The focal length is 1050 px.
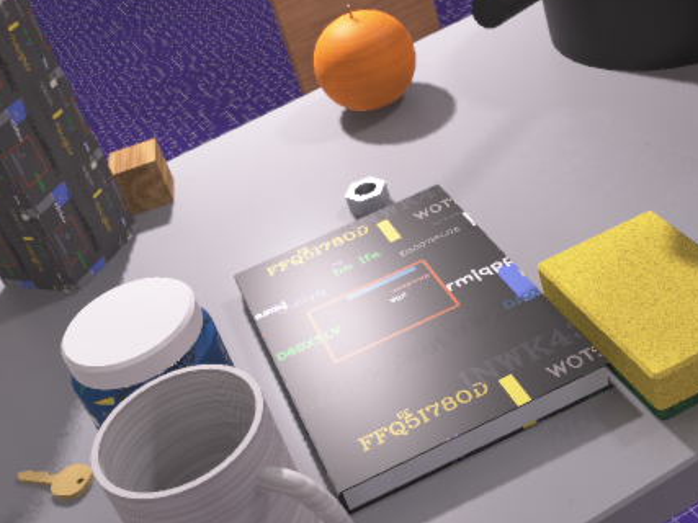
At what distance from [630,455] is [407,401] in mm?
113

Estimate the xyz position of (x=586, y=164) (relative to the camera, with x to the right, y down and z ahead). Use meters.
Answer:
(0.157, -0.064, 0.695)

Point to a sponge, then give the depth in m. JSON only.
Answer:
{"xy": [666, 312], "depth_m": 0.516}

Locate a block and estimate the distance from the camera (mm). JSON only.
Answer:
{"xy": [143, 177], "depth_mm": 802}

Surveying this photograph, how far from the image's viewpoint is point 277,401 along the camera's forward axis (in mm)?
593

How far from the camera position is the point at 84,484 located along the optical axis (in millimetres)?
578

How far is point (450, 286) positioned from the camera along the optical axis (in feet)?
1.980

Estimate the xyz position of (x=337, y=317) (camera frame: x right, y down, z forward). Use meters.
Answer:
(-0.007, 0.033, 0.611)

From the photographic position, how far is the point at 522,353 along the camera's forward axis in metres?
0.542

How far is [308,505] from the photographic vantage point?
1.335 feet

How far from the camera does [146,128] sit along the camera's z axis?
2.636 m

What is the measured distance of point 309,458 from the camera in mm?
549

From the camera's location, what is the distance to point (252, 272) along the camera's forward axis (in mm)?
675
